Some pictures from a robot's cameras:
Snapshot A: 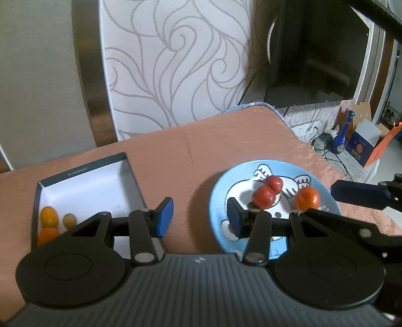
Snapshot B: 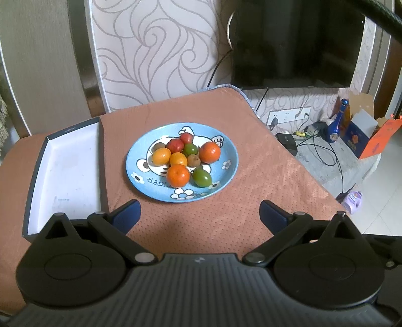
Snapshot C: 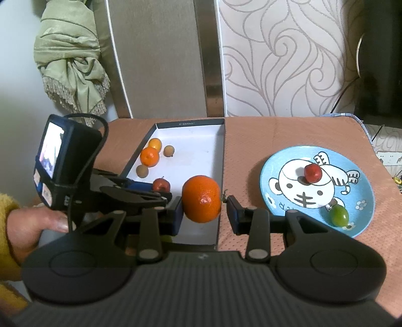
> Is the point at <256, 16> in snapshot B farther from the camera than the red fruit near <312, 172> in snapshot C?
Yes.
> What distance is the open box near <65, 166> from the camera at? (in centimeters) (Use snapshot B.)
About 35.1 cm.
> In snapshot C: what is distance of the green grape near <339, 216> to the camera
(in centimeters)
About 19.8 cm.
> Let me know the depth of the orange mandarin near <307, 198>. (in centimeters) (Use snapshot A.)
About 23.6 cm.
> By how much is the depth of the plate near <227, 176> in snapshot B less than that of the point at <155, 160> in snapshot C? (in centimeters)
5.2 cm.
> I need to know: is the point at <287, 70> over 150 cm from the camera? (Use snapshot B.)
No.
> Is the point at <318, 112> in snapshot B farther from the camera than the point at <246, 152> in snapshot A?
Yes.
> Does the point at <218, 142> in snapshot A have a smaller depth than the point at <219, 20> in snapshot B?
Yes.
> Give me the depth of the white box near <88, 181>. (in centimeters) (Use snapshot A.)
About 27.4 cm.
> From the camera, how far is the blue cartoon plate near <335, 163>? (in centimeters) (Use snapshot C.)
About 29.1 cm.
